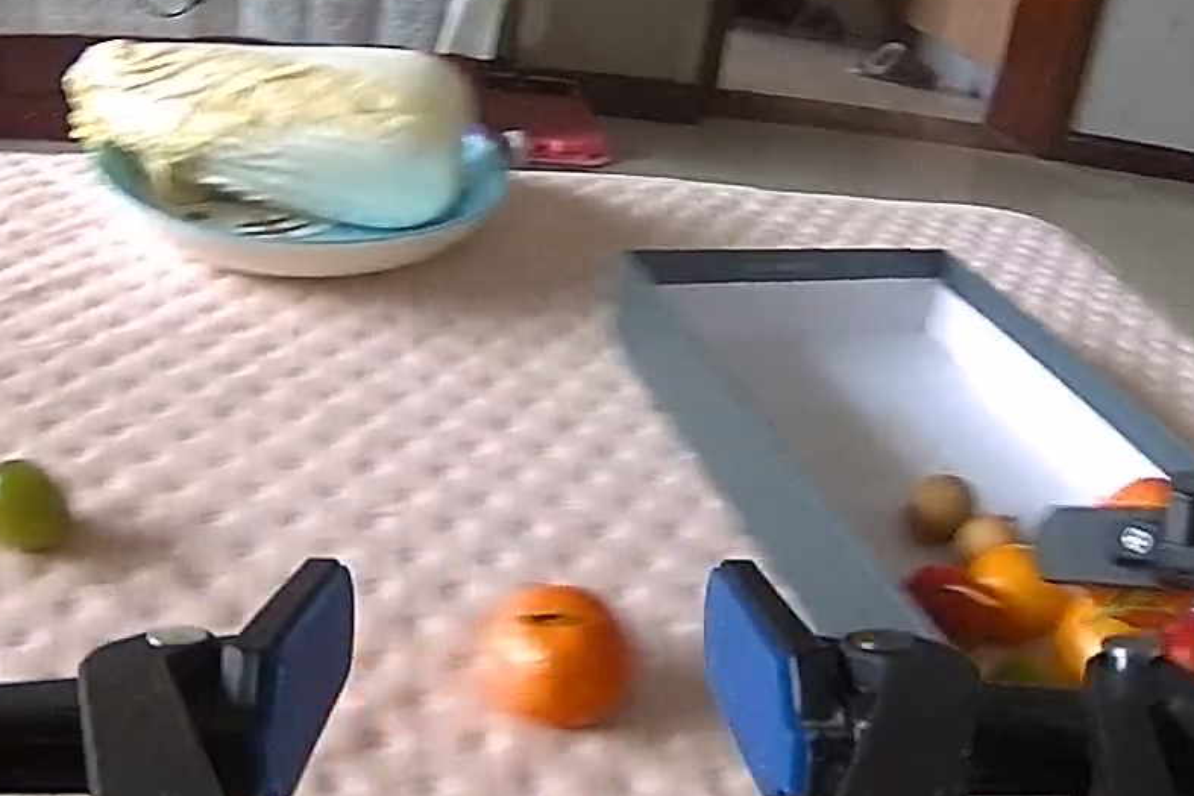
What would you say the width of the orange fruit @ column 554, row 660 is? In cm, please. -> It's about 4.1cm across.
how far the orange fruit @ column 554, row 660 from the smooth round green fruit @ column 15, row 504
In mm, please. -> ~162mm
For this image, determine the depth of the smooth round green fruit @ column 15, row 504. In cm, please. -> Looks like 30.5cm.
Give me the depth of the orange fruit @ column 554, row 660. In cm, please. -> That's 27.7cm.
